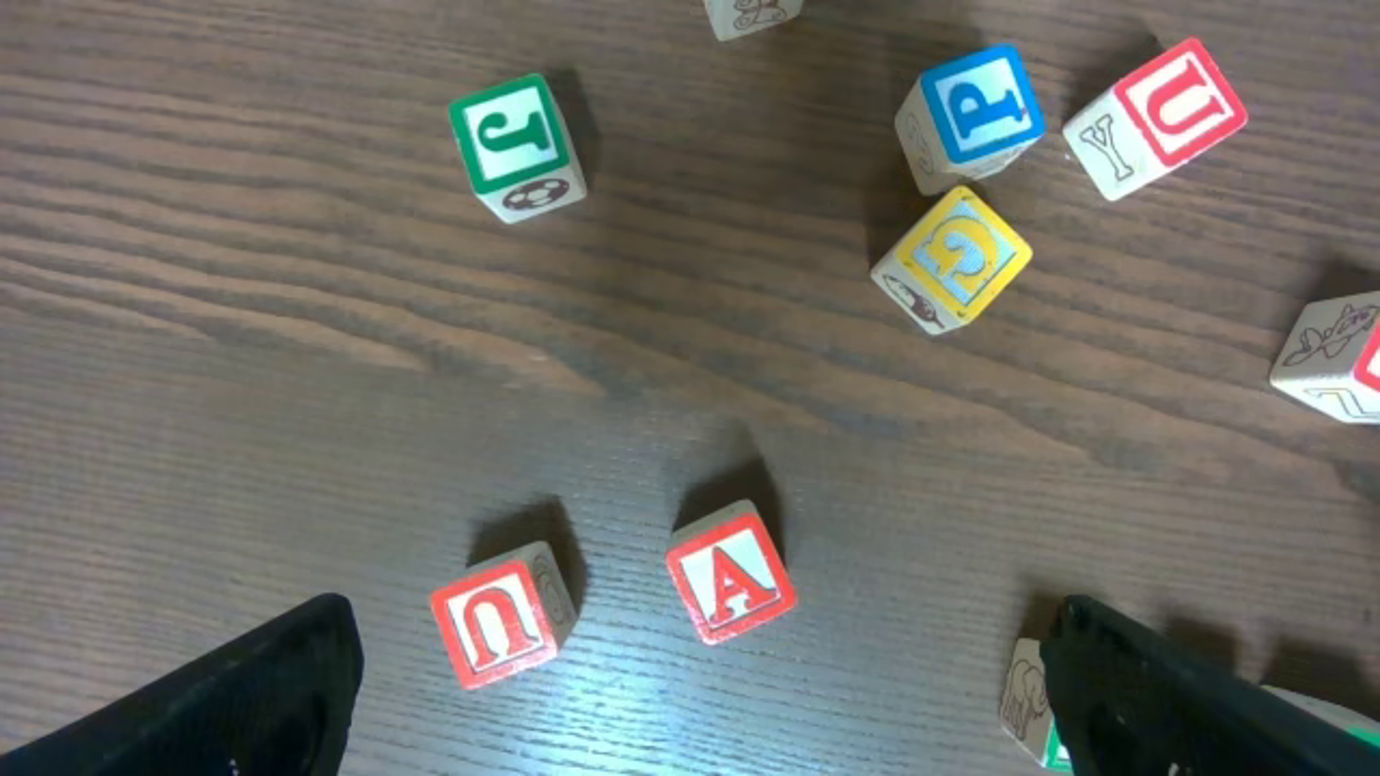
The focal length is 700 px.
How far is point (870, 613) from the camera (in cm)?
22.8
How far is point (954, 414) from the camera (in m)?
0.23
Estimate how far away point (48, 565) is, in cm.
23.4
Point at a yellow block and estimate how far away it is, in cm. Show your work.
Position in the image: (949, 255)
Opposite edges: (913, 227), (991, 301)
Apparent size = √((991 - 913)² + (301 - 227)²) = 108 px
Physical size ≈ 3.1 cm
Depth = focal length · physical size / apparent size = 700 · 3.1 / 108 = 20.1 cm
